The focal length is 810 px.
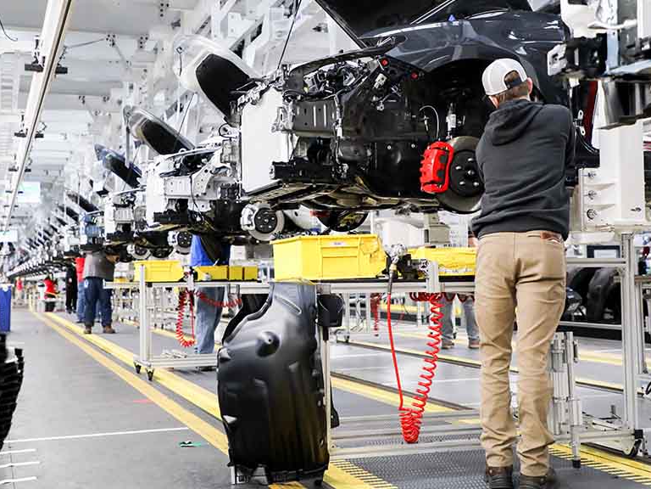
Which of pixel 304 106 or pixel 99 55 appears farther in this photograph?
pixel 99 55

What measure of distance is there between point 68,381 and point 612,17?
625 centimetres

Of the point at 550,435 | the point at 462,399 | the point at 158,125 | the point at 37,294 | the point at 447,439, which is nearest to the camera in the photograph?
the point at 550,435

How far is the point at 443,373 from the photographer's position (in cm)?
727

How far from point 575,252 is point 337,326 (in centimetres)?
1220

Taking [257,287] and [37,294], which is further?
[37,294]

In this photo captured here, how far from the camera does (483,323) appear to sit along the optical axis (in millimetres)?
3350

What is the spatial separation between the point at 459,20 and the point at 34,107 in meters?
6.41

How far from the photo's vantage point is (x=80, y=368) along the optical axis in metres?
8.46

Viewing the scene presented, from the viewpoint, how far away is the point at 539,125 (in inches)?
128

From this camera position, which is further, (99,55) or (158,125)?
(99,55)

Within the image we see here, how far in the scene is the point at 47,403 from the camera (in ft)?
19.7

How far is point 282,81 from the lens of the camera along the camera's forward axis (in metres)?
4.88

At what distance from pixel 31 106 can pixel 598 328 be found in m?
7.93

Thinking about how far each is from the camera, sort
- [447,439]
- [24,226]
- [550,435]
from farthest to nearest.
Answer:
[24,226] → [447,439] → [550,435]

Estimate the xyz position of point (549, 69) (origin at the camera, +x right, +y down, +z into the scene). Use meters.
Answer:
(0.69, -0.54, 2.48)

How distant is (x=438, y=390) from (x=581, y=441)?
243 centimetres

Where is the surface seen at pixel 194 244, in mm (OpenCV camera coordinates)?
(-1398, 5, 8583)

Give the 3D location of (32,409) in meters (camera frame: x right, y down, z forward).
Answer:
(-2.09, 1.18, 5.72)

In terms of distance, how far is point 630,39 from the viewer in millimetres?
2246

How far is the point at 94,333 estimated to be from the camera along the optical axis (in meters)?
14.2

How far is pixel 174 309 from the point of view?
50.2 ft

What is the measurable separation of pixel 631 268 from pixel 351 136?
1.84 meters
